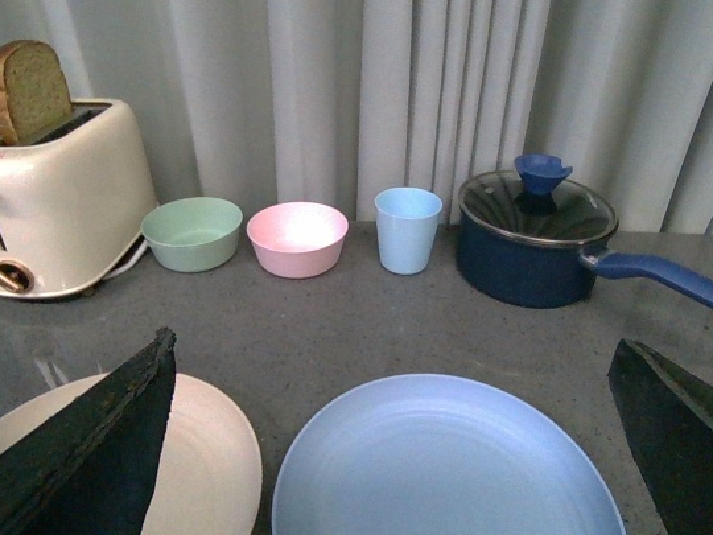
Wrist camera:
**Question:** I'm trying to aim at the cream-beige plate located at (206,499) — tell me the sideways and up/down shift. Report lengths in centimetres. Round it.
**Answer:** left: 11 / down: 27

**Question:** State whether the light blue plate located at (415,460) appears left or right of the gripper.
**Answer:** right

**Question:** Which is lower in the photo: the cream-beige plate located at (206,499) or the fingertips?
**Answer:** the cream-beige plate located at (206,499)

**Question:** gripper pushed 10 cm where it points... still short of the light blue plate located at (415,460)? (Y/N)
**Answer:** Y

